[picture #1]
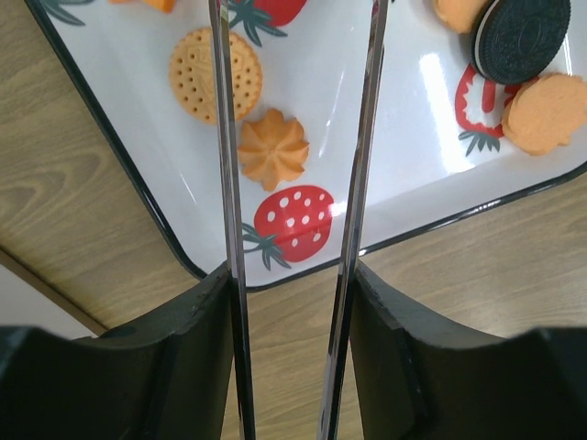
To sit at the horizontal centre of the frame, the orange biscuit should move right.
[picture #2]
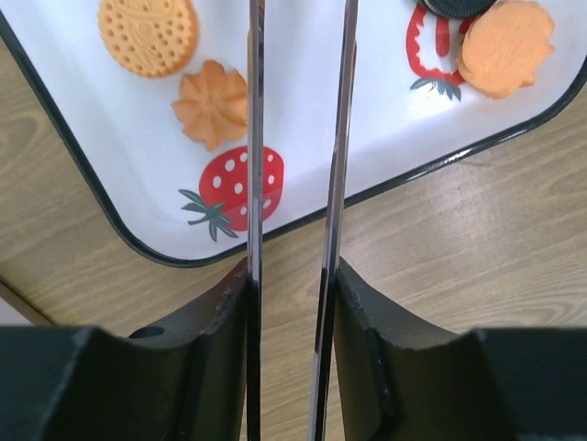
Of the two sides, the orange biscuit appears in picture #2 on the left.
